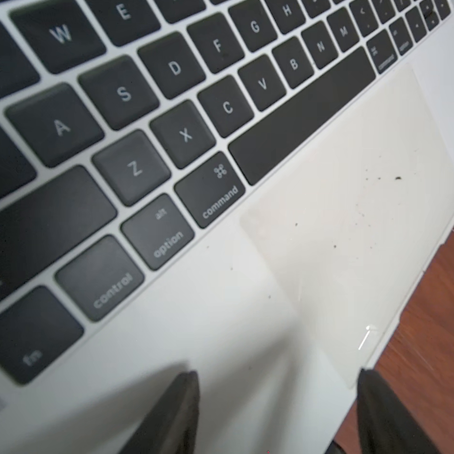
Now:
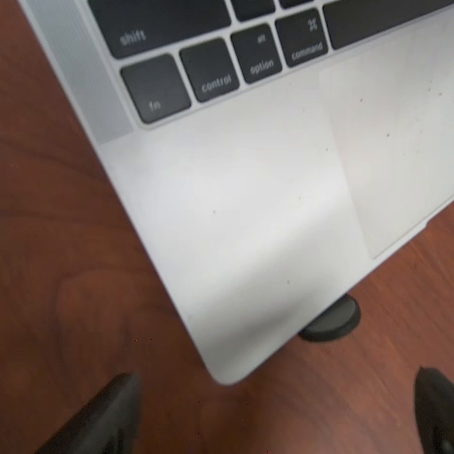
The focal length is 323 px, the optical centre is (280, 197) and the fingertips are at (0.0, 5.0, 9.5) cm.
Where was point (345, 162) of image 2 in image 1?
[295, 298]
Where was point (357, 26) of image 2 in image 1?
[272, 149]
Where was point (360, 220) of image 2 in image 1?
[326, 351]
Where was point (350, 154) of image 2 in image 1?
[298, 286]
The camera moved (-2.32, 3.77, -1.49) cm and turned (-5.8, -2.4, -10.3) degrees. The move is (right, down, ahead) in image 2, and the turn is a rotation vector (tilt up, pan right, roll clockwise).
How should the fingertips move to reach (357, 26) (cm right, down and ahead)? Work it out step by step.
Match in image 1: (272, 149)
Lens distortion: small, but non-square pixels can throw off triangulation
Estimated depth: about 13.4 cm
Right of the camera: about 3.2 cm
Down from the camera: about -6.7 cm
From the fingertips = (right, down, depth) - fingertips = (3.2, -6.7, 13.4) - (0.0, 5.0, 9.5) = (3.2, -11.7, 3.9) cm
Between the fingers? no
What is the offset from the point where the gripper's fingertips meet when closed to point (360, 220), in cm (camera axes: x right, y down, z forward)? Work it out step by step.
Match in image 1: (326, 351)
Lens distortion: small
Without the rotation = (326, 351) rotated by (5.8, 2.4, 10.3) degrees = (313, 320)
Shift in y = 320 - 220 = 100 px
Pixels from centre = 320 - 197 = 123 px
Depth = (focal length * move down - pixels from centre * move ahead) / shift = (323 * 3.77 - 123 * (-1.49)) / 100 = (1217.71 - (-183.27)) / 100 = 1400.98 / 100 = 14.0 cm
Right of the camera = (x - centre x) * depth / focal length = (360 - 280) * 14.0 / 323 = 3.5 cm
Down from the camera = (y - centre y) * depth / focal length = (220 - 197) * 14.0 / 323 = 1.0 cm
From the fingertips = (right, down, depth) - fingertips = (3.5, 1.0, 14.0) - (0.0, 5.0, 9.5) = (3.5, -4.0, 4.5) cm
Between the fingers? no
